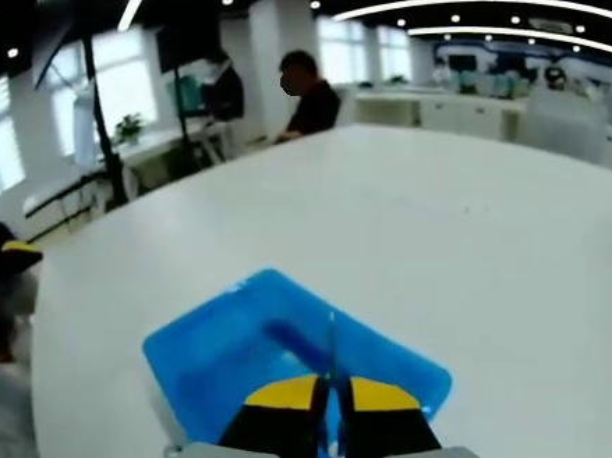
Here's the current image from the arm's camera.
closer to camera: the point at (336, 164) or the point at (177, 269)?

the point at (177, 269)

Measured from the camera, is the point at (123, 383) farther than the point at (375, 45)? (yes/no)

no

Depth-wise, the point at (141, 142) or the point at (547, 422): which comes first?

the point at (547, 422)

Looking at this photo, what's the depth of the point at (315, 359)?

20.7 cm

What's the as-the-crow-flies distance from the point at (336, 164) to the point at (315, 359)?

52.4 cm

